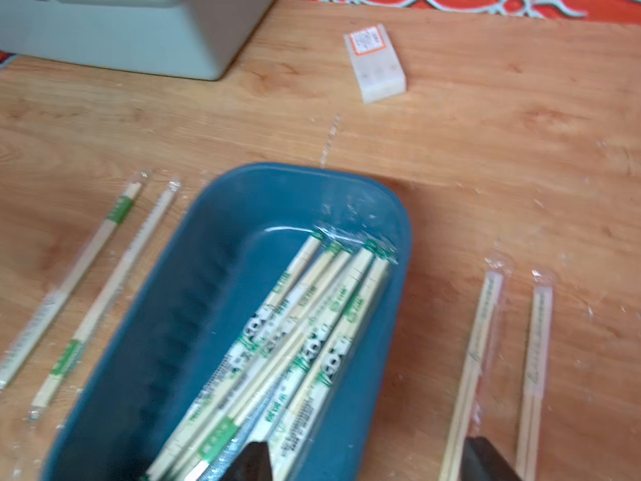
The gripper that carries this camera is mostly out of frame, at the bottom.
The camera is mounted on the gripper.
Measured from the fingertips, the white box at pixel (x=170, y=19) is 17.2 in away.
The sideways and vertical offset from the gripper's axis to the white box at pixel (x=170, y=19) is 8.1 in left and 5.5 in up.
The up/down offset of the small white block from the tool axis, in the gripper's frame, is 4.1 in up.
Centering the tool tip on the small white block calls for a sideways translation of 0.2 in right.
